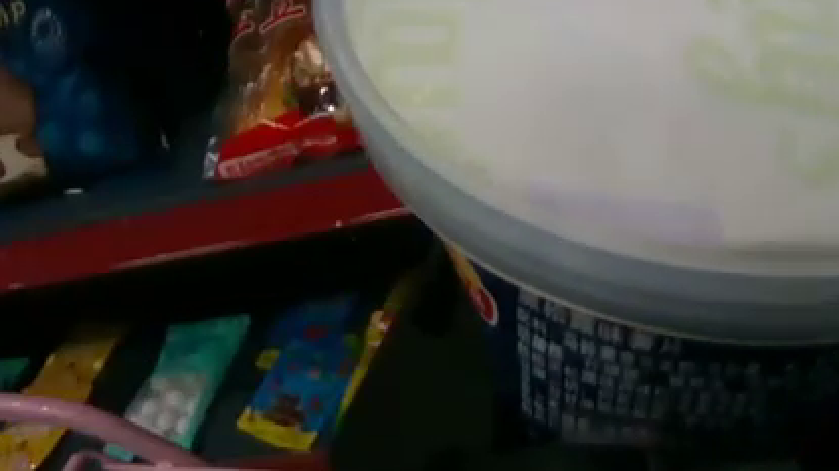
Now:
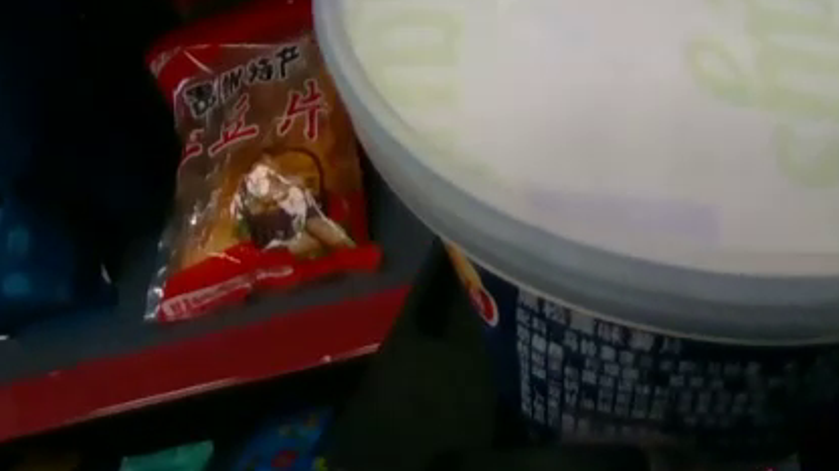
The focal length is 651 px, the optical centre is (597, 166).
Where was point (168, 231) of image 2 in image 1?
[223, 101]
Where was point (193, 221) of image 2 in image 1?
[245, 91]
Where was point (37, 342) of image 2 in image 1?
[108, 195]
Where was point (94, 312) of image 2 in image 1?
[155, 173]
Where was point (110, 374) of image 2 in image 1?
[174, 222]
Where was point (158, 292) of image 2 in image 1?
[214, 156]
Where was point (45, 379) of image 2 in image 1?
[118, 223]
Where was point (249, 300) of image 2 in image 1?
[297, 163]
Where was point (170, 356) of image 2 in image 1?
[227, 208]
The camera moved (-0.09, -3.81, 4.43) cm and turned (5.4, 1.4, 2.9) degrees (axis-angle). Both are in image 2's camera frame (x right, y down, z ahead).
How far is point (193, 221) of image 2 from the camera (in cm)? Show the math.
In image 1: (245, 91)
Lens distortion: small
Corrected for the turn = (245, 91) rotated by (-5.4, -1.4, -2.9) degrees = (224, 170)
Shift in y = 170 - 221 = -51 px
Pixels from centre = 170 - 166 = 4 px
Depth = (focal length · move down - pixels from centre · move ahead) / shift = (651 · (-3.81) - 4 · 4.43) / (-51) = (-2480.31 - 17.72) / (-51) = -2498.03 / (-51) = 49.0 cm
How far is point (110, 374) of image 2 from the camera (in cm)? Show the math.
In image 1: (174, 222)
Lens distortion: small
Corrected for the turn = (174, 222) rotated by (-5.4, -1.4, -2.9) degrees = (150, 308)
Shift in y = 308 - 374 = -66 px
Pixels from centre = 308 - 166 = 142 px
Depth = (focal length · move down - pixels from centre · move ahead) / shift = (651 · (-3.81) - 142 · 4.43) / (-66) = (-2480.31 - 629.06) / (-66) = -3109.37 / (-66) = 47.1 cm
